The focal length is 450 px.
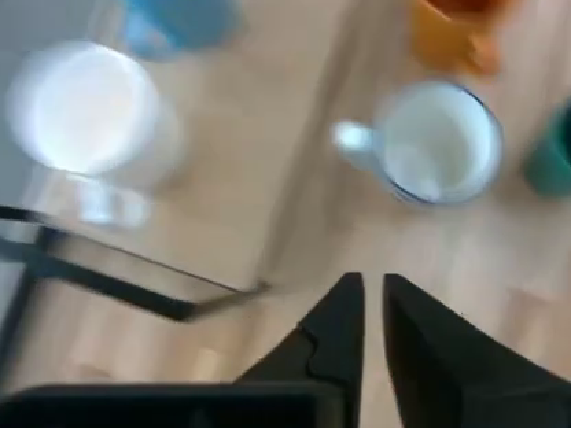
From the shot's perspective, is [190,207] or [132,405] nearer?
[132,405]

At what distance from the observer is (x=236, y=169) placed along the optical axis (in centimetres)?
37.6

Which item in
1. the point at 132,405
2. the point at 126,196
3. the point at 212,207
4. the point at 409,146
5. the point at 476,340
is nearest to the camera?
the point at 132,405

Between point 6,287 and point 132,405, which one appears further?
point 6,287

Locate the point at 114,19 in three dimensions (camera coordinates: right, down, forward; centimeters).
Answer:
(-15.8, -18.1, 43.0)

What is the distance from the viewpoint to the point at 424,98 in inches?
11.83

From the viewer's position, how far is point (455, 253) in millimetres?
382

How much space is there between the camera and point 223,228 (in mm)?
372

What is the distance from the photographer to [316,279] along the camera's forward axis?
40.0 centimetres

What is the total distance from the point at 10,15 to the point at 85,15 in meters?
0.254

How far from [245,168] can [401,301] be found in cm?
30.0

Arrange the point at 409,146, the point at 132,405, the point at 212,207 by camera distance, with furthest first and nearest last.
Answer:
the point at 212,207 > the point at 409,146 > the point at 132,405

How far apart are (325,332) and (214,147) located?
0.325 m

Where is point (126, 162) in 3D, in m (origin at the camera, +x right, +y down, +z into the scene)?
(-0.103, -0.034, 0.304)

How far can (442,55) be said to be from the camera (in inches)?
14.74

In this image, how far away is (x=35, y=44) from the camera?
1.454m

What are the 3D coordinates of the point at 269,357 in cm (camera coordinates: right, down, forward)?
(-0.2, 2.1, 6.6)

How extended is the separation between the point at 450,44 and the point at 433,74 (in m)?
0.057

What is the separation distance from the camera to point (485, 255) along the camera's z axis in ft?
1.238

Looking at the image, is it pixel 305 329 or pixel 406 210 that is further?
pixel 406 210

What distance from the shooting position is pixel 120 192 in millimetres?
327

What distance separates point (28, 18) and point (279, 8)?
4.633 feet

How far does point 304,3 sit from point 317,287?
0.250m
